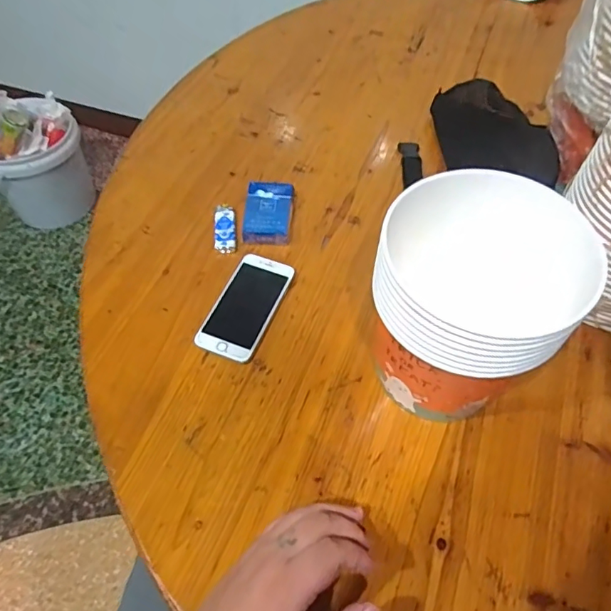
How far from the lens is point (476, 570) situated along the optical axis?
42.9 centimetres

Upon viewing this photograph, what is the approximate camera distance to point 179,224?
642 mm

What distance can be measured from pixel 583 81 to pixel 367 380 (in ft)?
1.31

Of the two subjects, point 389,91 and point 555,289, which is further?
point 389,91

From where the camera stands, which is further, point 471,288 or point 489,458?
point 489,458

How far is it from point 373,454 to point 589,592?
8.05 inches

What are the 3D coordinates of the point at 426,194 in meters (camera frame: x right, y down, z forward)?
(0.096, -0.088, 0.404)

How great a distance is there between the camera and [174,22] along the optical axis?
5.153 ft

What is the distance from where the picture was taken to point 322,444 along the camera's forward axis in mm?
487

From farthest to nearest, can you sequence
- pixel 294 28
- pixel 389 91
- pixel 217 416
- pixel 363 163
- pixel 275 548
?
pixel 294 28
pixel 389 91
pixel 363 163
pixel 217 416
pixel 275 548

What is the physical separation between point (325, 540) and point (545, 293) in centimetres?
24.2

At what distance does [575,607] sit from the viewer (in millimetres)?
415

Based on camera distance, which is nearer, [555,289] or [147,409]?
[555,289]

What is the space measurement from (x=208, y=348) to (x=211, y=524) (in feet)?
0.57

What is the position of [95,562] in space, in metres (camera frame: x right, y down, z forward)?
(-0.451, 0.554, 1.096)

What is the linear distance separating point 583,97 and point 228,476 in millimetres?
544

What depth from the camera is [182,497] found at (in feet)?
1.50

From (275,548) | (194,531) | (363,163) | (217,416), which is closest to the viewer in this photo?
(275,548)

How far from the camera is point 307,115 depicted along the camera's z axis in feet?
2.52

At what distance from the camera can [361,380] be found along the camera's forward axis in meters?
0.53

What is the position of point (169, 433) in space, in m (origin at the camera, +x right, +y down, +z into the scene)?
(-0.131, 0.123, 0.488)

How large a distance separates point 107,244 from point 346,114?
1.319ft

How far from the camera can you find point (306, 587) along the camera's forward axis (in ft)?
1.14
